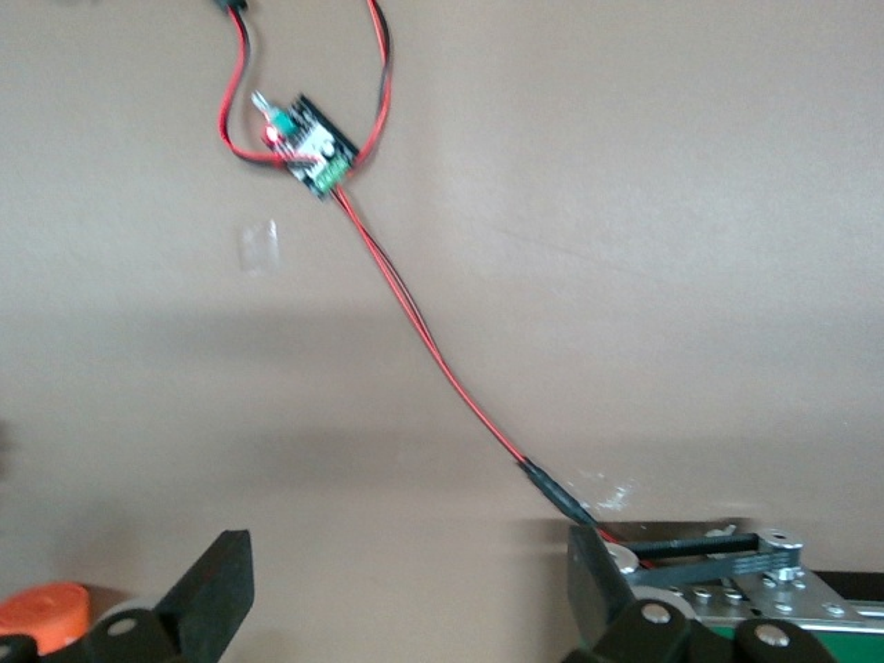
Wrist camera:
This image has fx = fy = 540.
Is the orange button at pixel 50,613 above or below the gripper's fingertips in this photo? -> In the photo, the orange button at pixel 50,613 is below the gripper's fingertips.
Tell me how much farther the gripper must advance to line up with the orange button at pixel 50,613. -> 13.9 cm in the pointing direction.
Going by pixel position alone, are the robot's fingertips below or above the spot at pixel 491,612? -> In the picture, the robot's fingertips are above the spot at pixel 491,612.
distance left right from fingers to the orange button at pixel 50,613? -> That's 22.3 cm left.
